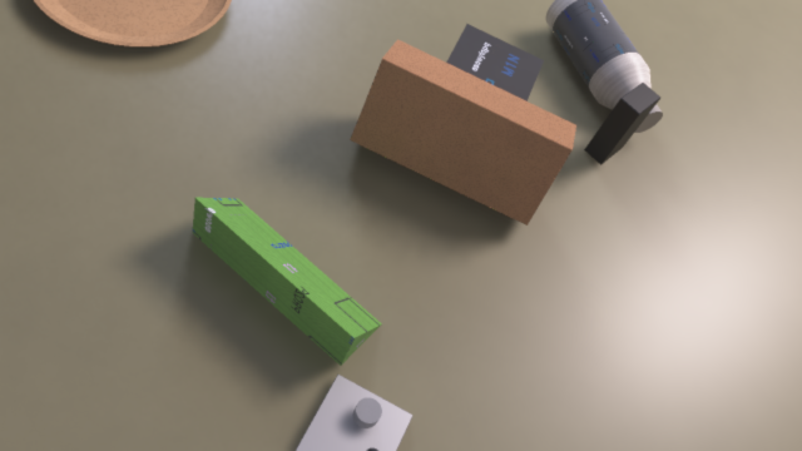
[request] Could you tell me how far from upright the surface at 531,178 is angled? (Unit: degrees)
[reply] Roughly 20°.
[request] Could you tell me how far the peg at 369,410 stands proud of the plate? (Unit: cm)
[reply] Roughly 1.0 cm.
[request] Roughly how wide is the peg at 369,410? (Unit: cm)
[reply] Roughly 1.7 cm.
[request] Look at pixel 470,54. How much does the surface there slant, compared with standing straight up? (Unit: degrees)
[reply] Roughly 90°.
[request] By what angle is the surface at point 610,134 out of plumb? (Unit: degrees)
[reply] Roughly 0°.
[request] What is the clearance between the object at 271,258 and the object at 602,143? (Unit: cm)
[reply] Roughly 27.3 cm.
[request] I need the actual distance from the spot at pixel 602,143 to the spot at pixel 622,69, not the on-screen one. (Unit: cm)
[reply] Roughly 7.4 cm.
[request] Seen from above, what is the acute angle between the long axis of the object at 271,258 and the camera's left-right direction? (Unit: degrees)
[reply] Roughly 39°.
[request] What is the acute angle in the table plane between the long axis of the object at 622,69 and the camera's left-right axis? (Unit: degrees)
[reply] Roughly 67°.
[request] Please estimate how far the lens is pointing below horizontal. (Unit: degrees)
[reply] Roughly 53°.
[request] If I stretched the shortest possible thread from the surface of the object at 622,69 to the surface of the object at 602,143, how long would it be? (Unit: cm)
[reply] Roughly 0.4 cm.
